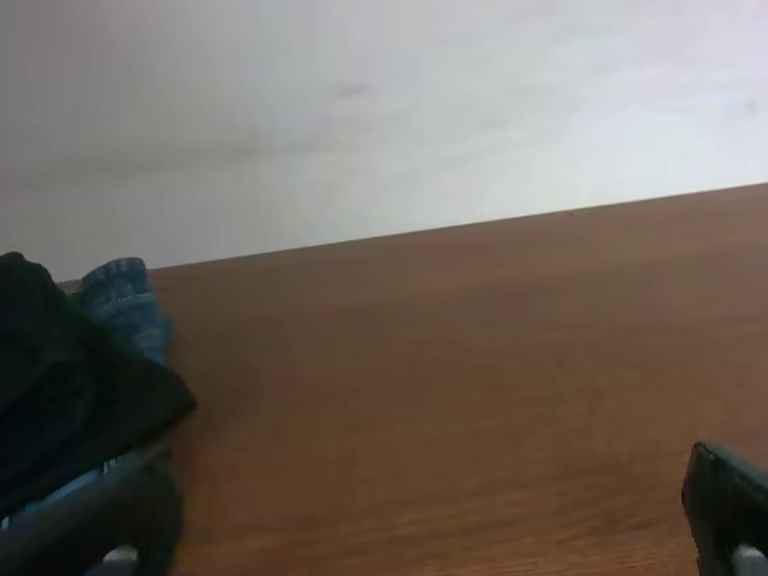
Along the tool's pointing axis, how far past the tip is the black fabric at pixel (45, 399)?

5.8 in

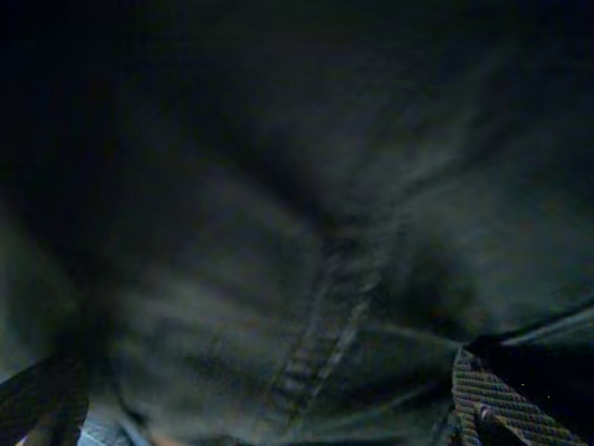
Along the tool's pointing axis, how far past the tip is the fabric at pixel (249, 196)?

0.7 in

